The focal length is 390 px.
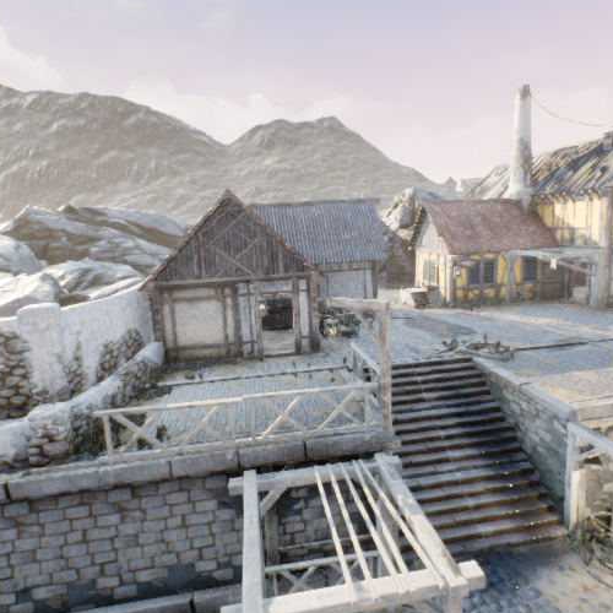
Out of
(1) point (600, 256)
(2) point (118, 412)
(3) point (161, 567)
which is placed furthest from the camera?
(1) point (600, 256)

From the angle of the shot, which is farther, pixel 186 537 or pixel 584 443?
pixel 584 443

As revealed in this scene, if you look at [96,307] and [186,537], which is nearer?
[186,537]

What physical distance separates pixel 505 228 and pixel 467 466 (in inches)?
618

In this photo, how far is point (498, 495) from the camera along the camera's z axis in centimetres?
1068

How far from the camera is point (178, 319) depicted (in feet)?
45.7

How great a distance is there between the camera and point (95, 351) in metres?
10.6

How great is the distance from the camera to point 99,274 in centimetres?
2274

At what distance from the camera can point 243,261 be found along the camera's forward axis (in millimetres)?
13628

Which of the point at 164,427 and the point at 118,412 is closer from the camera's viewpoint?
the point at 118,412

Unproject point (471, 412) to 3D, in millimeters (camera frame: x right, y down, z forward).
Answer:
(5069, 3226, 12304)

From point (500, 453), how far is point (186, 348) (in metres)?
10.5

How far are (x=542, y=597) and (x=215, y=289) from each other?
38.9ft

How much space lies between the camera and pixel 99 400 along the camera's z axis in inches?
390

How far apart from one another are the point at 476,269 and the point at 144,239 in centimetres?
2445

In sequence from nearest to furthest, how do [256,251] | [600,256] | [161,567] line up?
1. [161,567]
2. [256,251]
3. [600,256]

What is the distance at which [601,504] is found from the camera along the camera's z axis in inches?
401

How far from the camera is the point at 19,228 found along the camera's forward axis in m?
27.4

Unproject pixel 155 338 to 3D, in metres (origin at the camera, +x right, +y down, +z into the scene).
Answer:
(-5.35, 1.12, 13.92)

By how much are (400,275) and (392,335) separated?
1394cm

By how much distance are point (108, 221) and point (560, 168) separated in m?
31.1

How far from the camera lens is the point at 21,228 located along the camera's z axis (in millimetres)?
27346

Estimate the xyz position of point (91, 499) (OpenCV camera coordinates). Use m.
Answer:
(-4.51, 4.02, 8.44)
